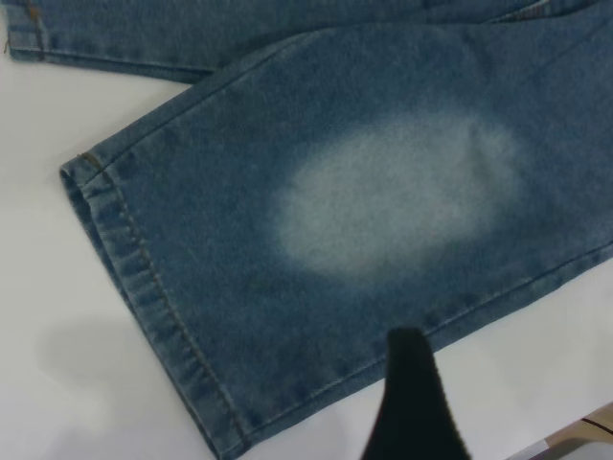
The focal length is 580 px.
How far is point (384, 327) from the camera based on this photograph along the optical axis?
0.30 metres

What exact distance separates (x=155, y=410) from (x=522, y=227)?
0.21m

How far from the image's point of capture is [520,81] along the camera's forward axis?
0.31 meters

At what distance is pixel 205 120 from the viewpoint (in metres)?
0.27

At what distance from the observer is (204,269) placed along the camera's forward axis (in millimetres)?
274

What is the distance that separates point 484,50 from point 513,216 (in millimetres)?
88

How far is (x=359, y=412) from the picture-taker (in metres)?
0.30

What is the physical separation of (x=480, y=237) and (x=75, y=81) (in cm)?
21.3

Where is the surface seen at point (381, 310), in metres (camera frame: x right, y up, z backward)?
(0.035, -0.038, -0.301)

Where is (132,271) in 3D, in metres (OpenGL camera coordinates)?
(-0.082, -0.016, -0.267)

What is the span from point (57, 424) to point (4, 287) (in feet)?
0.21

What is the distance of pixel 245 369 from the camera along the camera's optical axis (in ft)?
0.92

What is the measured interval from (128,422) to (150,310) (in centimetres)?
5.3

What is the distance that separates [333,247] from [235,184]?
0.06 m

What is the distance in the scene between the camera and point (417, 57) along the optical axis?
0.951 feet

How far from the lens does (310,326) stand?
29.0 cm

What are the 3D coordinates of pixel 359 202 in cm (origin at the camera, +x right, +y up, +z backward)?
(2.3, 1.7, -29.4)

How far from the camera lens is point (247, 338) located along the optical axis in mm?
280
